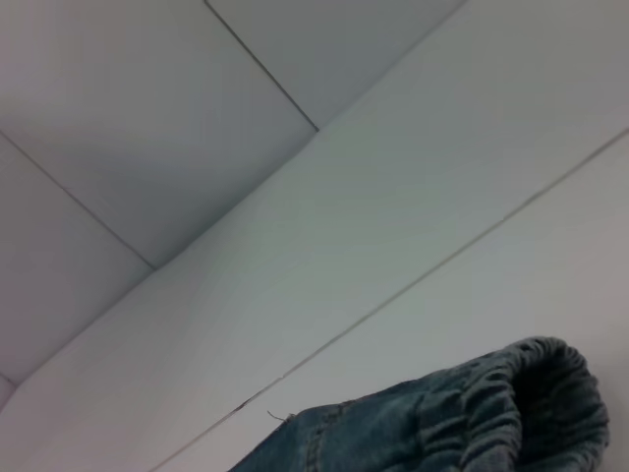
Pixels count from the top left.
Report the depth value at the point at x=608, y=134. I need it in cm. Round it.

Looks like 37 centimetres.

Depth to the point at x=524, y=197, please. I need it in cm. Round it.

The point at x=524, y=197 sits about 39 centimetres away.

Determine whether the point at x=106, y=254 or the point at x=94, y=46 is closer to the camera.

The point at x=94, y=46, it seems.

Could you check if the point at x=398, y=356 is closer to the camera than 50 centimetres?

Yes.

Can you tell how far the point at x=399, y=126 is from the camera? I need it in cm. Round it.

It's about 67 centimetres away.

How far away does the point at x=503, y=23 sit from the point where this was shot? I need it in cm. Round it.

About 67 centimetres from the camera.

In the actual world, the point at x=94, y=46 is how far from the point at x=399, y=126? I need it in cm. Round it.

They're about 46 centimetres apart.

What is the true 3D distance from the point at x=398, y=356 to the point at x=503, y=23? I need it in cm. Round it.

About 47 centimetres.

